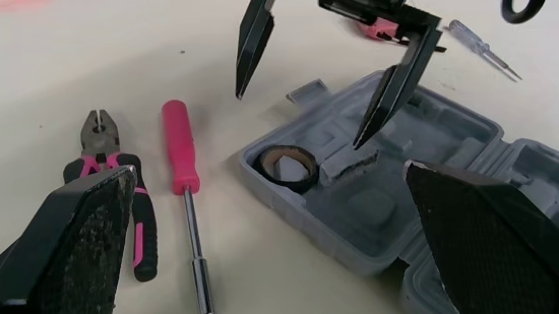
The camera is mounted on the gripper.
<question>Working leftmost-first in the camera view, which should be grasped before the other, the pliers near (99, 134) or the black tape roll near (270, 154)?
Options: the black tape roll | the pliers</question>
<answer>the pliers</answer>
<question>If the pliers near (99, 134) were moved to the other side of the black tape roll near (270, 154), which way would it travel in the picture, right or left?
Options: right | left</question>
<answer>right</answer>
